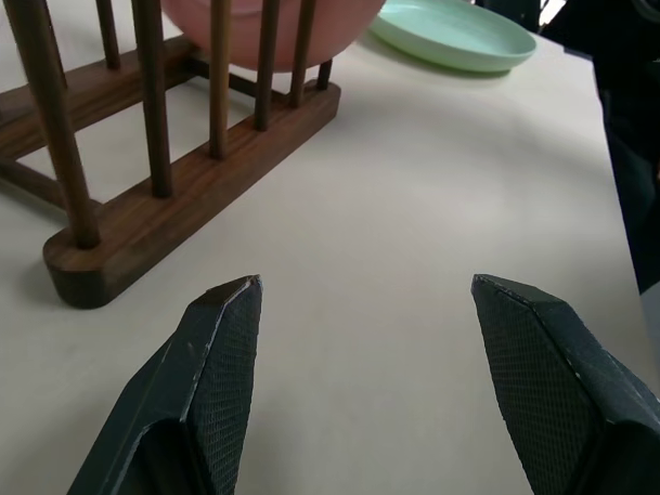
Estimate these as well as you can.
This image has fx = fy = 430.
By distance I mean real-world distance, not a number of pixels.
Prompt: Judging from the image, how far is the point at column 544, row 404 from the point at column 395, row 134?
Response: approximately 24.9 centimeters

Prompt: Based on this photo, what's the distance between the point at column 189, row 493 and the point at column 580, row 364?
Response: approximately 6.2 centimeters

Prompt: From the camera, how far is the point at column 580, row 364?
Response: approximately 6.5 centimeters

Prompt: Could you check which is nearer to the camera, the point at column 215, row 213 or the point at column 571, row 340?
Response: the point at column 571, row 340

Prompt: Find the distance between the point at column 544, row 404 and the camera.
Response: approximately 7.1 centimeters

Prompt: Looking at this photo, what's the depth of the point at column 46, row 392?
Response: approximately 12.8 centimeters

